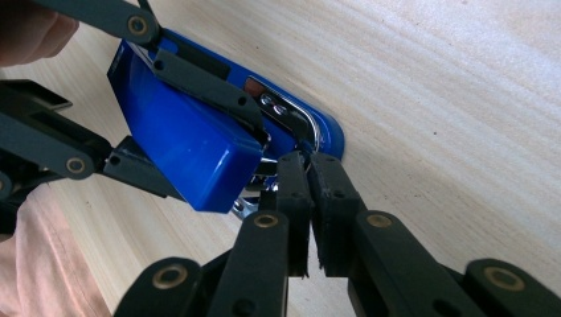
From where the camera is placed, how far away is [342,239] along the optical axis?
6.6 centimetres

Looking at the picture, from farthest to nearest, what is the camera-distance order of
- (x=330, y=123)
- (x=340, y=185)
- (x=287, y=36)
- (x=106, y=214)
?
(x=106, y=214) → (x=287, y=36) → (x=330, y=123) → (x=340, y=185)

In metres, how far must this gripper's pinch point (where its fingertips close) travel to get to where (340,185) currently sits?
0.04

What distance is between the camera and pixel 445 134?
102mm

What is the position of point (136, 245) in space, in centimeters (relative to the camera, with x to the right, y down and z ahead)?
(-8.7, 5.3, 17.5)

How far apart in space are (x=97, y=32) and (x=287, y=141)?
0.669ft

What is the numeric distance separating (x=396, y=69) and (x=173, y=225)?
0.14m

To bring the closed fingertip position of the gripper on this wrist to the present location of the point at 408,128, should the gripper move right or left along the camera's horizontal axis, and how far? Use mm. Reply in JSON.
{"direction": "right", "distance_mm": 39}

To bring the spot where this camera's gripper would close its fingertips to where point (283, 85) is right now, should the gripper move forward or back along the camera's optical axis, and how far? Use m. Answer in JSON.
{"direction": "forward", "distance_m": 0.023}

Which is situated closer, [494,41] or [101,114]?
[494,41]

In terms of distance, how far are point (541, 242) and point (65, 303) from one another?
0.837 feet

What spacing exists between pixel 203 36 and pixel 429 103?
0.411ft

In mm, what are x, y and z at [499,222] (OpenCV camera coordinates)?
(71, 21, 92)

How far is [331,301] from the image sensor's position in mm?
115

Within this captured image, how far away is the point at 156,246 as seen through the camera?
0.17 meters

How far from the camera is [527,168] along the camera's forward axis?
0.09 m

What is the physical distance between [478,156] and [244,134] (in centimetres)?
7.8

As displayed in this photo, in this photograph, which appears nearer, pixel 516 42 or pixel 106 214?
pixel 516 42

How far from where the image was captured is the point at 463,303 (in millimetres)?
41

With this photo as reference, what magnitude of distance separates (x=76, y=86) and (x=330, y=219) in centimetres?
24.9

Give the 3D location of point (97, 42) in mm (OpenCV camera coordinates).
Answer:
(-140, -89, 219)

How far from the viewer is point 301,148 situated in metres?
0.10

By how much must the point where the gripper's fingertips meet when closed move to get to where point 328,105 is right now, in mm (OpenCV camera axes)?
(12, -29, 11)

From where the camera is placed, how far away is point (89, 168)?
3.52 inches

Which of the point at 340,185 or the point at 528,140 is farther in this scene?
the point at 528,140

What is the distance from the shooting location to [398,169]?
108 millimetres

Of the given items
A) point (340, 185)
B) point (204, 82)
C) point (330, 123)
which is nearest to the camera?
point (340, 185)
